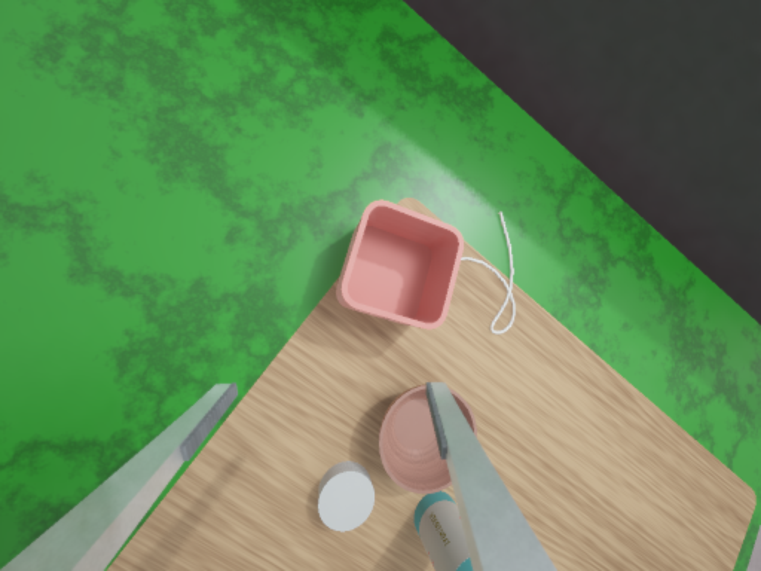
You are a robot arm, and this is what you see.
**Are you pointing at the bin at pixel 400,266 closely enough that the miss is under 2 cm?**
no

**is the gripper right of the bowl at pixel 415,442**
no

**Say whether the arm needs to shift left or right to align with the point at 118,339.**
left

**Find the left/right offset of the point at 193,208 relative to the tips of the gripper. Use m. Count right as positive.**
-0.15

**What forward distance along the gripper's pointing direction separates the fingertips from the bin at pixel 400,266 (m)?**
0.19

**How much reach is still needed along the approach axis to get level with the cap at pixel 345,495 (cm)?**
9

